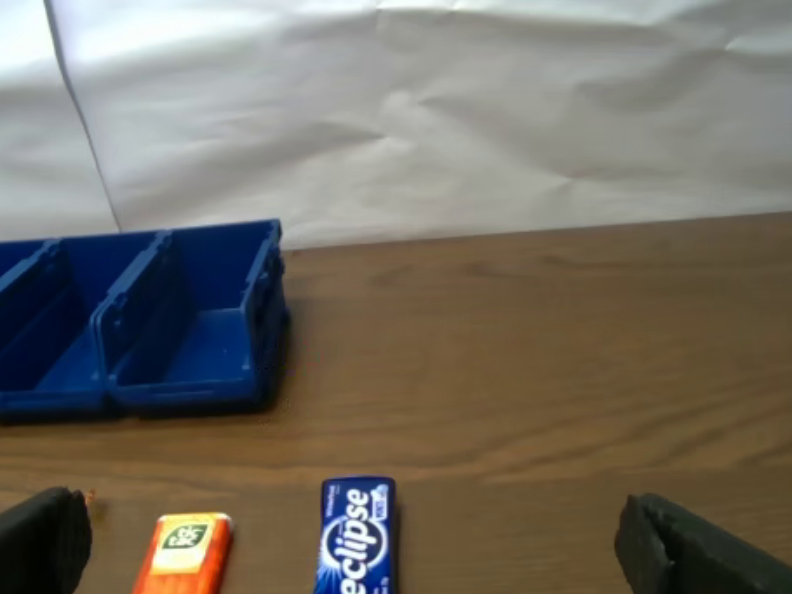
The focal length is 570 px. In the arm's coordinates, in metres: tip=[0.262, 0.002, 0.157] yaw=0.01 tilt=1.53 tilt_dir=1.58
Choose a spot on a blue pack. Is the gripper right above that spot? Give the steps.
Blue pack: pixel (357, 549)
Spot straight below the gripper: below the image
Error right in the image ~ -0.017 m
Error up in the image ~ 0.102 m
Image right, in the arm's axes = (cos(yaw), sin(yaw)) = (cos(0.01), sin(0.01)) = (1.000, 0.010)
Image up, in the arm's axes = (-sin(yaw), cos(yaw)) = (-0.010, 1.000)
Move = error right * image right + error up * image up = -0.017 * (1.000, 0.010) + 0.102 * (-0.010, 1.000) = (-0.018, 0.102) m
Goal = tip + move = (0.262, 0.002) + (-0.018, 0.102) = (0.244, 0.104) m
Distance to move = sqrt((-0.018)**2 + 0.102**2) = 0.104 m
Lined up (within 0.02 m)? 0.104 >= 0.02, so no
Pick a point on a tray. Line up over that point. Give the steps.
Tray: pixel (49, 377)
Spot straight below the gripper: below the image
Error right in the image ~ -0.267 m
Error up in the image ~ 0.287 m
Image right, in the arm's axes = (cos(yaw), sin(yaw)) = (cos(0.01), sin(0.01)) = (1.000, 0.010)
Image up, in the arm's axes = (-sin(yaw), cos(yaw)) = (-0.010, 1.000)
Move = error right * image right + error up * image up = -0.267 * (1.000, 0.010) + 0.287 * (-0.010, 1.000) = (-0.270, 0.284) m
Goal = tip + move = (0.262, 0.002) + (-0.270, 0.284) = (-0.008, 0.286) m
Distance to move = sqrt((-0.270)**2 + 0.284**2) = 0.392 m
Lined up to begin with (within 0.02 m)? 0.392 >= 0.02, so no
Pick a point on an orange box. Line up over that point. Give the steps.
Orange box: pixel (190, 567)
Spot straight below the gripper: below the image
Error right in the image ~ -0.098 m
Error up in the image ~ 0.101 m
Image right, in the arm's axes = (cos(yaw), sin(yaw)) = (cos(0.01), sin(0.01)) = (1.000, 0.010)
Image up, in the arm's axes = (-sin(yaw), cos(yaw)) = (-0.010, 1.000)
Move = error right * image right + error up * image up = -0.098 * (1.000, 0.010) + 0.101 * (-0.010, 1.000) = (-0.099, 0.100) m
Goal = tip + move = (0.262, 0.002) + (-0.099, 0.100) = (0.163, 0.102) m
Distance to move = sqrt((-0.099)**2 + 0.100**2) = 0.141 m
Lined up to begin with (within 0.02 m)? 0.141 >= 0.02, so no
